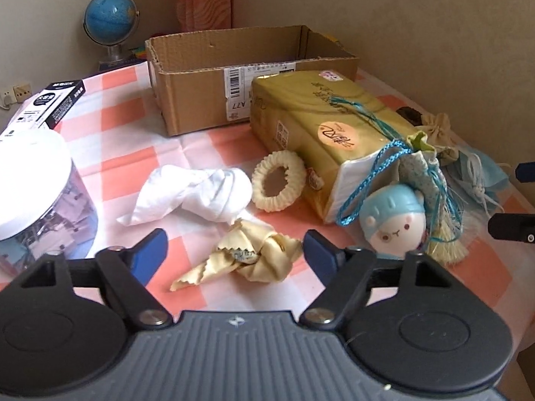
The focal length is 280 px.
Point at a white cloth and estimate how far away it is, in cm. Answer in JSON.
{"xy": [217, 195], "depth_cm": 18.5}
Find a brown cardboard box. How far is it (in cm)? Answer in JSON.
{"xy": [200, 87], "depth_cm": 25.0}
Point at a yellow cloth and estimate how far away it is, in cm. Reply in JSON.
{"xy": [263, 255], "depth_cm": 14.9}
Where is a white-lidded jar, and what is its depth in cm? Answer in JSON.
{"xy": [25, 203], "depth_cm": 12.5}
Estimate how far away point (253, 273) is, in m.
0.150
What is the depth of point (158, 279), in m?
0.167
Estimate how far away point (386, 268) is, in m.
0.082
